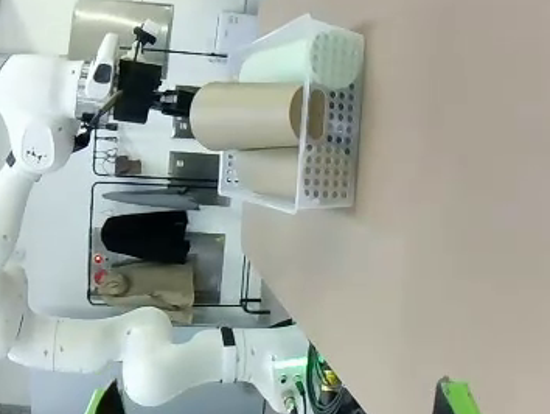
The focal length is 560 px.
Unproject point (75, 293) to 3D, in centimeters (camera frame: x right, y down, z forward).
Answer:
(-152.3, 65.2, 409.0)

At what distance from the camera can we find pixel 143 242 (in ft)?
13.416

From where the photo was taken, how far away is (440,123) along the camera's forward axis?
437mm

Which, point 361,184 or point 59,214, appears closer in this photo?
point 361,184

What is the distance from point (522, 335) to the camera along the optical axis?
32.1 cm

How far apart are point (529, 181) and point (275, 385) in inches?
34.24

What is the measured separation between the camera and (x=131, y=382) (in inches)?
39.21

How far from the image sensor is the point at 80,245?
406.2 cm

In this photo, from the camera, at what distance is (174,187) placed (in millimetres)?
4219

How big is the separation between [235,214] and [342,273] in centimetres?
382.6

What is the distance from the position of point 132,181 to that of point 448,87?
388.0 cm

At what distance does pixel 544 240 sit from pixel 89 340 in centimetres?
91.8

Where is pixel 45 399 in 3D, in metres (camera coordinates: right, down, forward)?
(-1.770, 1.472, 3.939)

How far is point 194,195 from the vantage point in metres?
4.265

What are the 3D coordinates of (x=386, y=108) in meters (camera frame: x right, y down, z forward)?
(0.109, -0.097, 0.540)

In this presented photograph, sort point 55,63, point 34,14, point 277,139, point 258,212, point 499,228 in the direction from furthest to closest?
point 34,14 → point 258,212 → point 55,63 → point 277,139 → point 499,228

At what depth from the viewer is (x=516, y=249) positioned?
13.23 inches

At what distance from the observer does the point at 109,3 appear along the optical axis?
3905mm

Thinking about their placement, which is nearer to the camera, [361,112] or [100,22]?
[361,112]

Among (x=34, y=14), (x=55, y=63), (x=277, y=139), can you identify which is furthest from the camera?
(x=34, y=14)

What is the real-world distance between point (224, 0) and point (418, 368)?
4.078 m

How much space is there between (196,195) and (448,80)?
3.907 metres

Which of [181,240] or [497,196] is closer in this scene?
[497,196]
